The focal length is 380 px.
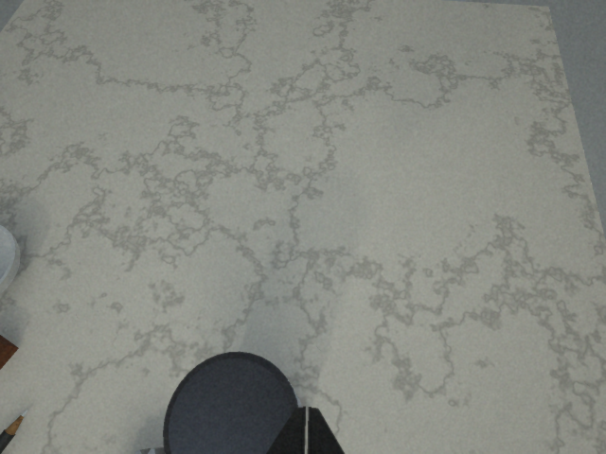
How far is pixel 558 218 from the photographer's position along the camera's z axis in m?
0.362

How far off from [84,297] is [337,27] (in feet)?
1.397

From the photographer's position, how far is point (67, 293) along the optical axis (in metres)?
0.340

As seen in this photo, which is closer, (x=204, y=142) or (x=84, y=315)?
(x=84, y=315)

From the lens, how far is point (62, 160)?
0.407 meters

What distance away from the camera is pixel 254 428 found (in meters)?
0.180

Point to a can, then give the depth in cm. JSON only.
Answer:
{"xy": [228, 407], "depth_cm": 18.5}

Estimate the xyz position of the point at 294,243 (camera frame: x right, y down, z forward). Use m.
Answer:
(-0.007, 0.015, 0.357)

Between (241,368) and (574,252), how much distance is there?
12.58 inches

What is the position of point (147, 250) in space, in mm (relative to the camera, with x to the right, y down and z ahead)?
(-145, 22, 357)

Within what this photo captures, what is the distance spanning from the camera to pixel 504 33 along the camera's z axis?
1.578 feet

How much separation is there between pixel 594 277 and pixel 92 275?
44.5 centimetres

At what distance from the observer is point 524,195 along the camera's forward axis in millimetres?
375

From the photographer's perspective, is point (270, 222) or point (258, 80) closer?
point (270, 222)

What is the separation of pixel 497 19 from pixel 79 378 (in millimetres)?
609

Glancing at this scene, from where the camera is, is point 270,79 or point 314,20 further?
point 314,20

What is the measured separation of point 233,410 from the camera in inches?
7.24

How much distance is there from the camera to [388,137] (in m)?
0.411
